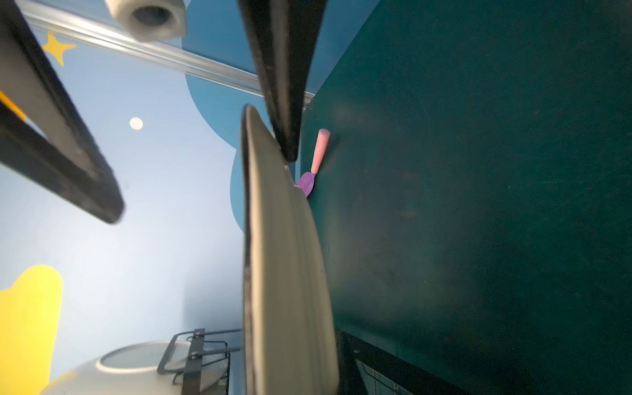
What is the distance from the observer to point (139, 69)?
530 mm

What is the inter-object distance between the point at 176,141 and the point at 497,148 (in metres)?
0.62

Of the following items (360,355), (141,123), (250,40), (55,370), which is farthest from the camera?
(141,123)

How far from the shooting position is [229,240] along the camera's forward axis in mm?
562

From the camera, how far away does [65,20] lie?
0.47 metres

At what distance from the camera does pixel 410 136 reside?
0.938 ft

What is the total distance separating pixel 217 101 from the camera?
0.59m

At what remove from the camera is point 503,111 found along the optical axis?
19.5 centimetres

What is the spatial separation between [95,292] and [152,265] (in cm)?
10.3

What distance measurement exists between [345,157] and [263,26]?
375 millimetres

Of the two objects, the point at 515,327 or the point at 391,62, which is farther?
the point at 391,62

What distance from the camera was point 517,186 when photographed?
0.18 m

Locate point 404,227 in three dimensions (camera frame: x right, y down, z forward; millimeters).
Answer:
(120, 12, 286)

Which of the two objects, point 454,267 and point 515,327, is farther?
point 454,267

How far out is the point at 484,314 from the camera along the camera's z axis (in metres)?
0.20

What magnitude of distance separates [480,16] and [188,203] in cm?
58.2

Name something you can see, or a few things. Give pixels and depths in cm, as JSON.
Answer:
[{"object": "spatula", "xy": [318, 154], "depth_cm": 49.8}]

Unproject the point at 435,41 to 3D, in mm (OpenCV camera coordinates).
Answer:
(146, -196, 261)
